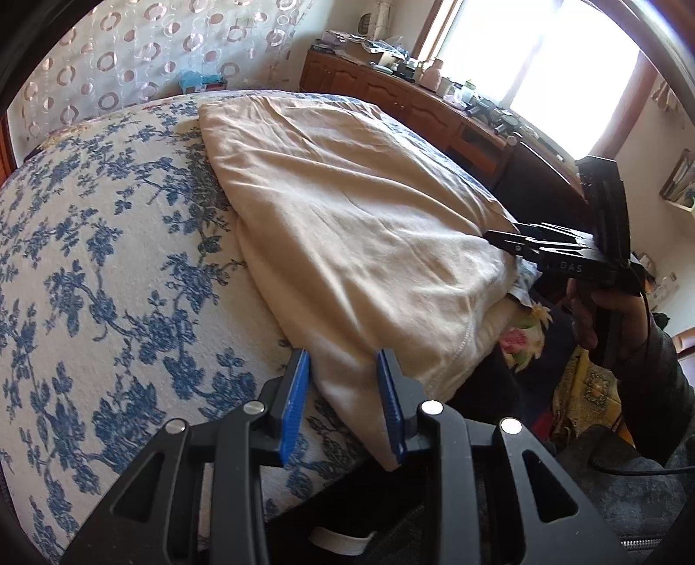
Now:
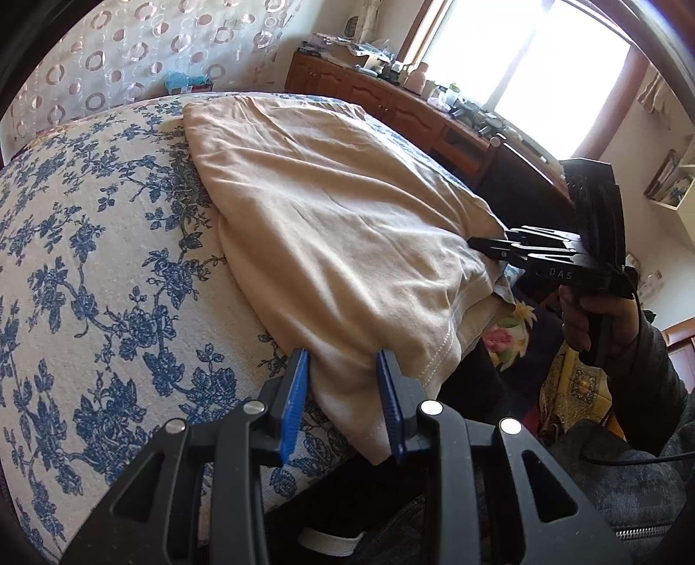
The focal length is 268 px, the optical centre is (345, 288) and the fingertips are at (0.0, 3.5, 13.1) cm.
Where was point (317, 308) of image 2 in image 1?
[336, 316]
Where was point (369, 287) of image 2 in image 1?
[387, 293]
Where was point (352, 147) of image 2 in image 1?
[370, 148]
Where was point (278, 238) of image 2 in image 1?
[297, 243]
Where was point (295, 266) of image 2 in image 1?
[314, 272]
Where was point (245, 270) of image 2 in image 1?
[264, 276]
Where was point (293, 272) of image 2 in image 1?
[312, 279]
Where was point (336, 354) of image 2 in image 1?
[352, 361]
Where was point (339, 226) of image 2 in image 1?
[359, 230]
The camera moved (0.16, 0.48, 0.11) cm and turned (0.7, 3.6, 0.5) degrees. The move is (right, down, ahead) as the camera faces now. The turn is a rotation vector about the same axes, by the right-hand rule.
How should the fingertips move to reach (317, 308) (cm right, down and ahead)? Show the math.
Same point in image 1: (336, 316)
Lens distortion: too large to triangulate
Estimated depth ≈ 12.7 cm
Right of the camera = (x - centre x) * depth / focal length = (317 - 345) * 12.7 / 268 = -1.3 cm
Down from the camera = (y - centre y) * depth / focal length = (308 - 288) * 12.7 / 268 = 0.9 cm
From the fingertips = (right, down, depth) - fingertips = (-1.3, 0.9, 12.7) - (0.0, 3.5, 13.1) = (-1.3, -2.6, -0.4) cm
Would closing now pinch that exact spot? no
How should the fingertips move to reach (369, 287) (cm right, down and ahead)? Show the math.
Same point in image 1: (387, 293)
Lens distortion: small
With the camera's turn undone = (387, 293) rotated by (-0.7, -3.6, -0.5) degrees = (370, 296)
Parallax in y = 296 - 287 = 9 px, too small to triangulate
Estimated depth ≈ 14.1 cm
Right of the camera = (x - centre x) * depth / focal length = (369 - 345) * 14.1 / 268 = 1.3 cm
Down from the camera = (y - centre y) * depth / focal length = (287 - 288) * 14.1 / 268 = -0.1 cm
From the fingertips = (right, down, depth) - fingertips = (1.3, -0.1, 14.1) - (0.0, 3.5, 13.1) = (1.3, -3.6, 1.0) cm
Would closing now pinch that exact spot? no
